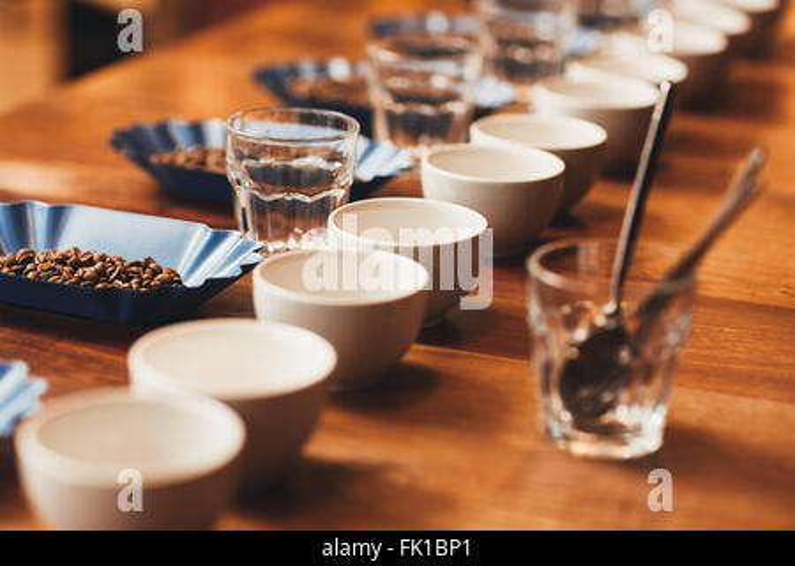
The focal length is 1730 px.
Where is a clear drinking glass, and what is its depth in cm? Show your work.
Position in the image: (571, 321)
Edges: (592, 241), (617, 457)
Size in pixels = sqrt((617 - 592)^2 + (457 - 241)^2) = 217 px
Real size: about 9.9 cm
Depth = focal length * real size / size in pixels = 1730 * 9.9 / 217 = 78.9 cm
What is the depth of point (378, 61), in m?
1.302
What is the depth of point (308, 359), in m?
0.776
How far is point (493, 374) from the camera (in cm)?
86.6
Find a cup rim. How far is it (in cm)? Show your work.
Position in the image: (110, 469)
Edges: (15, 441), (244, 435)
Size in pixels = sqrt((244 - 15)^2 + (441 - 435)^2) = 229 px
Real size: about 9.0 cm
Depth = focal length * real size / size in pixels = 1730 * 9.0 / 229 = 68.0 cm
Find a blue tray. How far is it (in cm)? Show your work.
Position in the image: (216, 137)
Edges: (110, 140), (410, 165)
Size in pixels = sqrt((410 - 110)^2 + (165 - 140)^2) = 301 px
Real size: about 19.9 cm
Depth = focal length * real size / size in pixels = 1730 * 19.9 / 301 = 114.4 cm
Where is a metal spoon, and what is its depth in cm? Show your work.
Position in the image: (610, 328)
Edges: (582, 416), (666, 84)
Size in pixels = sqrt((666 - 582)^2 + (416 - 84)^2) = 342 px
Real size: about 15.6 cm
Depth = focal length * real size / size in pixels = 1730 * 15.6 / 342 = 78.9 cm
